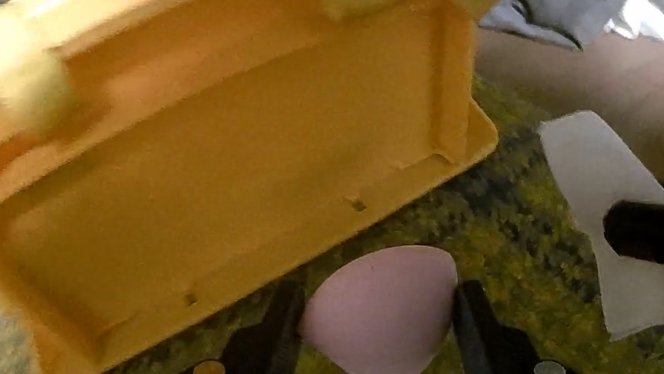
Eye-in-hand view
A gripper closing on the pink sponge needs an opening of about 3.6 cm.
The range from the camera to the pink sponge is 10.7 cm.
